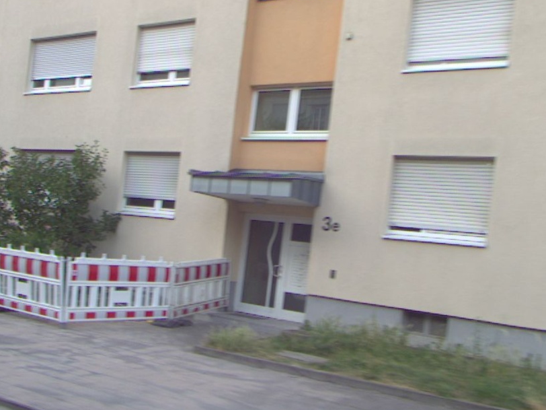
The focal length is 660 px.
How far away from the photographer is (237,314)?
1333 cm

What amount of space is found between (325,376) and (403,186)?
4479mm

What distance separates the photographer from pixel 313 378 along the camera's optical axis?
8294mm

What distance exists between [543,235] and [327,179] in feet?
12.5

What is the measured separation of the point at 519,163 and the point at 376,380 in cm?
440

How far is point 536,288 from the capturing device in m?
10.2

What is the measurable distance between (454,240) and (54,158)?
8.52 m

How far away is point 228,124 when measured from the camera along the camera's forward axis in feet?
44.9

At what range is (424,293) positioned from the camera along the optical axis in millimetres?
11121

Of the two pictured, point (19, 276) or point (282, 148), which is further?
point (282, 148)

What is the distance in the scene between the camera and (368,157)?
11.9m

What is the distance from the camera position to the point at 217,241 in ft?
44.3

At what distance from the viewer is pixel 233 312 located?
13.7 m

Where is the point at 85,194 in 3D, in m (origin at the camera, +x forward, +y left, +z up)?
(14.10, 4.03, 0.21)

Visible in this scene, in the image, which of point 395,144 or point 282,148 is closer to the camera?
point 395,144

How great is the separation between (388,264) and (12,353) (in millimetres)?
6444

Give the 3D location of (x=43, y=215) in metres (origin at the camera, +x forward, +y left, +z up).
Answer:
(13.76, 4.84, -0.20)

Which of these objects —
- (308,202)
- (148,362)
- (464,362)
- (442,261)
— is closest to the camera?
(148,362)

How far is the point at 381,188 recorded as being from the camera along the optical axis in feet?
38.5

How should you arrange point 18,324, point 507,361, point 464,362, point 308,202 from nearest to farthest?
point 507,361 < point 464,362 < point 18,324 < point 308,202

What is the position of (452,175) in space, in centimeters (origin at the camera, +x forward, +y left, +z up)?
(1125, -296, 45)

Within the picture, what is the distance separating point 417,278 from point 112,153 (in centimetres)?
774

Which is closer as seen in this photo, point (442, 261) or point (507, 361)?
point (507, 361)
